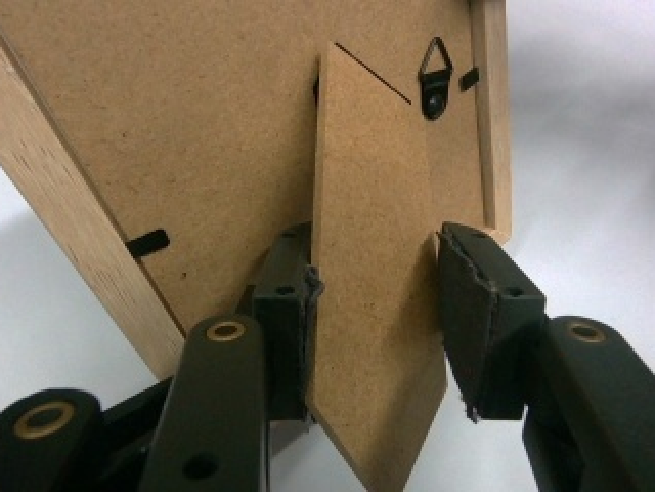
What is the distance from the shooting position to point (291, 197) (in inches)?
4.59

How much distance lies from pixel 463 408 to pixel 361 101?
10.1cm

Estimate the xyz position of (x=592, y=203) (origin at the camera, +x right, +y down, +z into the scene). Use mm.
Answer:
(113, -18, 186)

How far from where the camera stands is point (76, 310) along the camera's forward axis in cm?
14.8

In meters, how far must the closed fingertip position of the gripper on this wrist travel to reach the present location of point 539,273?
0.087

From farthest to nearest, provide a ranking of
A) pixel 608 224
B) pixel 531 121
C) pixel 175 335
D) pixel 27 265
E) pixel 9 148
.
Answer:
pixel 531 121
pixel 608 224
pixel 27 265
pixel 175 335
pixel 9 148

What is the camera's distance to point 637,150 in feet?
0.671

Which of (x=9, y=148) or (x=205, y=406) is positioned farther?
(x=9, y=148)

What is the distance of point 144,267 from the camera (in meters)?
0.096

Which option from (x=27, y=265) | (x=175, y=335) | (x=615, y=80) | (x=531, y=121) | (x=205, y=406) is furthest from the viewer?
(x=615, y=80)

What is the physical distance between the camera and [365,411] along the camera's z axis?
72 millimetres

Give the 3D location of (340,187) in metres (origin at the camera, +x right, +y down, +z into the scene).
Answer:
(0.002, -0.010, 0.080)

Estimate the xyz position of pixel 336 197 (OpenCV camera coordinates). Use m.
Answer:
(0.002, -0.009, 0.079)

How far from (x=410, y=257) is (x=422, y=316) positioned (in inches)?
0.48

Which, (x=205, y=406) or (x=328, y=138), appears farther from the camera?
(x=328, y=138)

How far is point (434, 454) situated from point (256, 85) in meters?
0.114

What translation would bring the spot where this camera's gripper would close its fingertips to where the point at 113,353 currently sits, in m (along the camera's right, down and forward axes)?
(-0.080, 0.027, 0.029)

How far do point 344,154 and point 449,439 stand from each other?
0.320 feet

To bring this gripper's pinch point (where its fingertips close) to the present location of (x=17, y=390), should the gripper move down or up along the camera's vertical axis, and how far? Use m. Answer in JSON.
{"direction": "down", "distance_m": 0.036}

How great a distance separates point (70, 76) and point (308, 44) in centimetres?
5.4

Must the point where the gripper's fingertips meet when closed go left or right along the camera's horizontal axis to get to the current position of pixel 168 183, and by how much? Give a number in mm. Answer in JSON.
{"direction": "left", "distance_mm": 46}

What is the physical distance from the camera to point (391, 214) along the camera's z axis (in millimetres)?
87

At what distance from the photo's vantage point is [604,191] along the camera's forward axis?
0.190m

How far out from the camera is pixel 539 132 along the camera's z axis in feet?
0.678

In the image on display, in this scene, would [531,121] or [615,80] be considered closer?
[531,121]

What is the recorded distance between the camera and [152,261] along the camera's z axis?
97 mm

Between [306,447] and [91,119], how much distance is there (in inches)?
4.03
